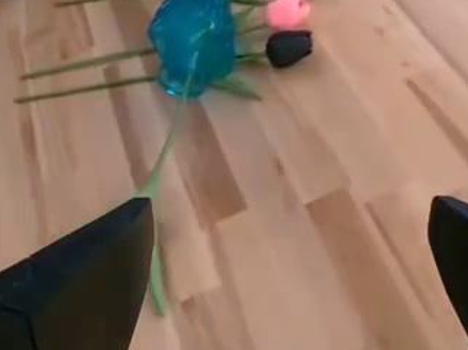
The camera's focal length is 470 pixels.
The lateral shift required before the jaws line up with the blue vase is 67 mm to the left.
The fingertips would come level with the blue vase after a forward move of 335 mm.
